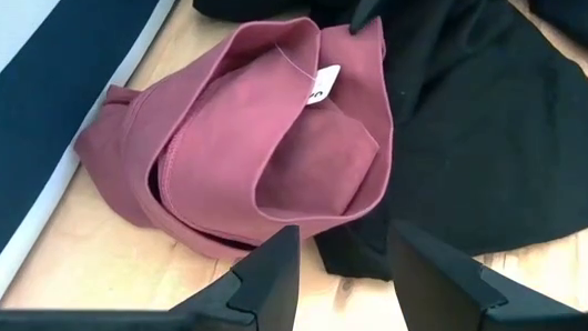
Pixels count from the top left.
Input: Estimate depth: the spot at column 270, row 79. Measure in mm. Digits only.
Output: 180
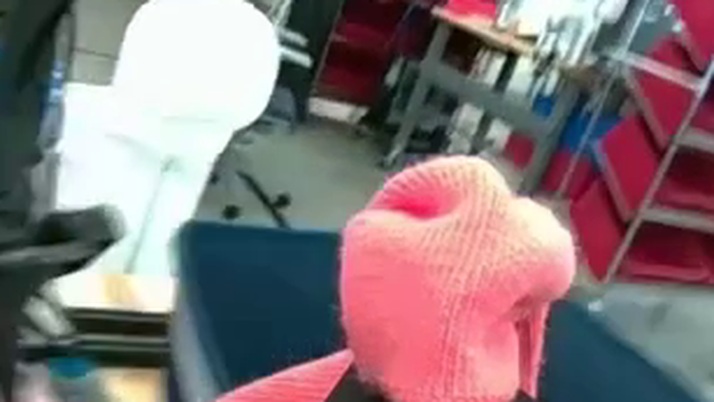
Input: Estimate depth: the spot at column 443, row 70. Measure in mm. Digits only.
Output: 4255
